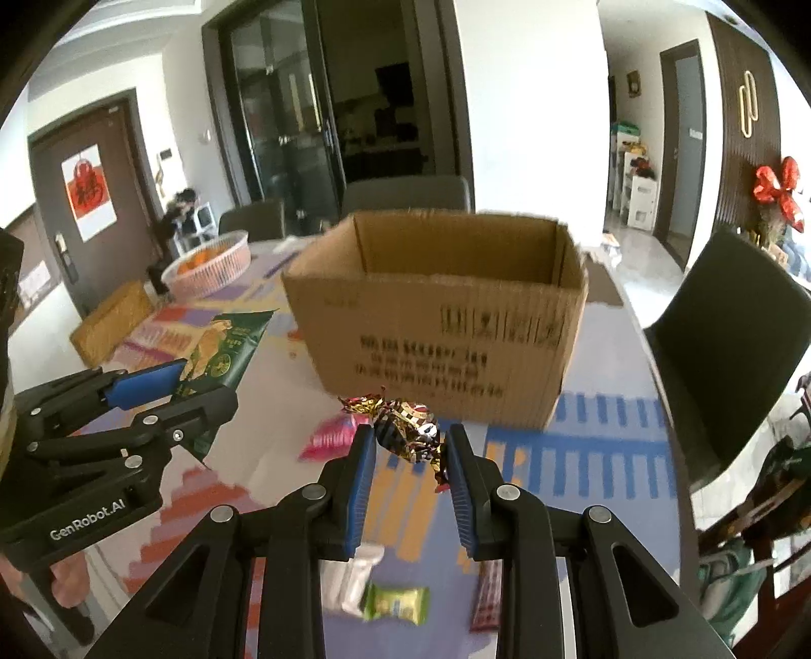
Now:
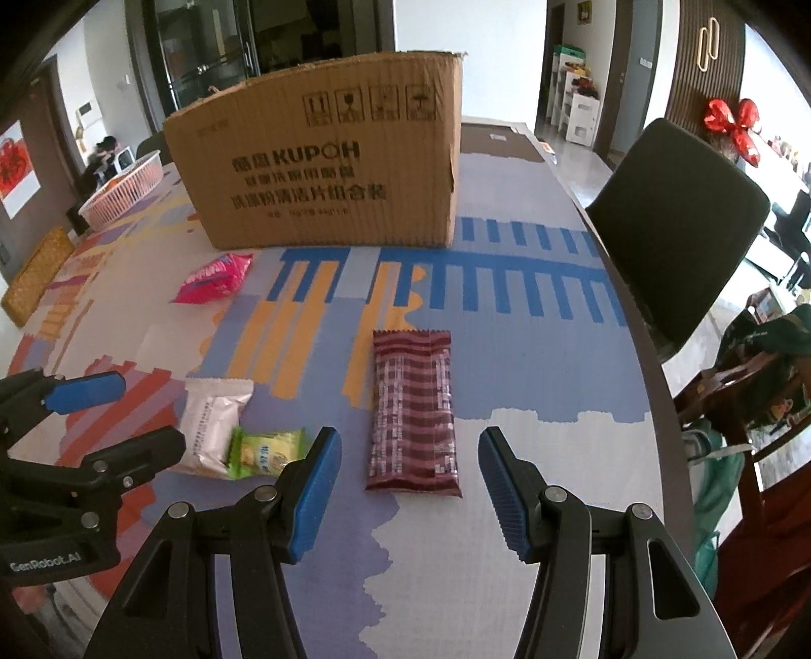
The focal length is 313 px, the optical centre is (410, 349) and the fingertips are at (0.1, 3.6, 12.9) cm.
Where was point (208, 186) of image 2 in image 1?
[329, 345]
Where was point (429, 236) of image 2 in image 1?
[531, 422]
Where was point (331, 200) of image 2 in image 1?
[452, 391]
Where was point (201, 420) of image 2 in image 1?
[344, 578]
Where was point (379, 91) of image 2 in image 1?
[515, 318]
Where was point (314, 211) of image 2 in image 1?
[434, 394]
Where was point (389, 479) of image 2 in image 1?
[487, 624]
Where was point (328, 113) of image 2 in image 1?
[463, 326]
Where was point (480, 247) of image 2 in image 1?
[570, 428]
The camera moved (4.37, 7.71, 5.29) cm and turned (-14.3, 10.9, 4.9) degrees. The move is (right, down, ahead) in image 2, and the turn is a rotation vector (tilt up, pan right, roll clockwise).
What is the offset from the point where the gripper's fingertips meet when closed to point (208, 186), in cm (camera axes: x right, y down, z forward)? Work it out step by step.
In image 1: (329, 345)
Lens distortion: too large to triangulate
Estimated depth: about 19.4 cm
Right of the camera: about -16.8 cm
Down from the camera: about -13.5 cm
Offset = (right, down, depth) - fingertips = (-16.8, -13.5, 19.4) - (0.1, 3.6, 12.9) = (-16.9, -17.1, 6.5) cm
Between the fingers? no
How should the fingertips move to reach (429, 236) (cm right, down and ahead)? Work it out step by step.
In image 1: (531, 422)
Lens distortion: too large to triangulate
Estimated depth: about 22.9 cm
Right of the camera: about 1.5 cm
Down from the camera: about -8.6 cm
Offset = (right, down, depth) - fingertips = (1.5, -8.6, 22.9) - (0.1, 3.6, 12.9) = (1.4, -12.2, 10.0) cm
Between the fingers? no
